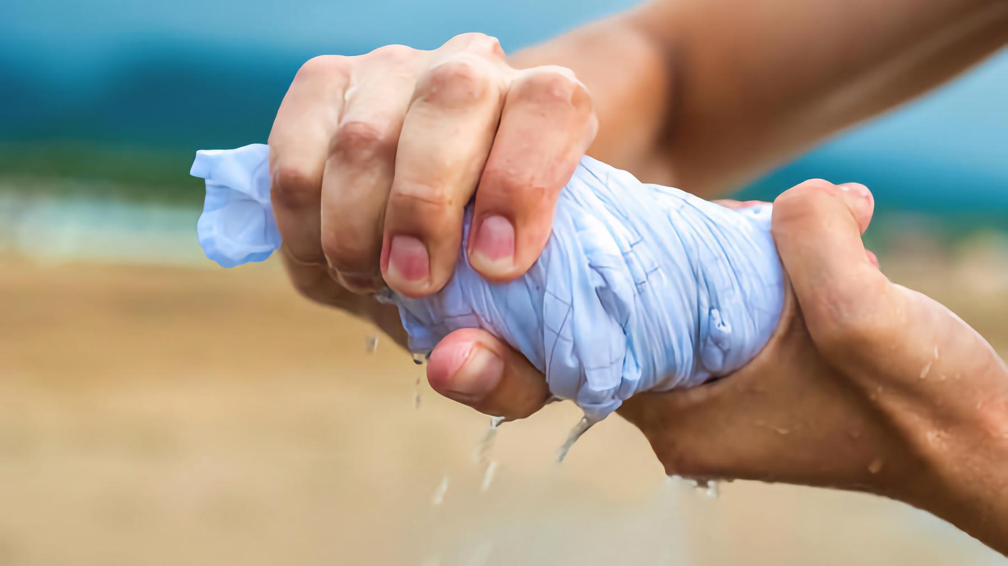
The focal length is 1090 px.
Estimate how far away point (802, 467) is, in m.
0.32
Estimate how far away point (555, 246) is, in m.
0.28
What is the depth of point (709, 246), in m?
0.30
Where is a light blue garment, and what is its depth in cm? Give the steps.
Position in the image: (583, 286)
Edges: (199, 222), (780, 310)
Size in the image = sqrt((780 - 199)**2 + (310 - 222)**2) = 588 px
True size ~ 16.0 cm
Depth = focal length * true size / size in the image = 1090 * 16.0 / 588 = 29.7 cm
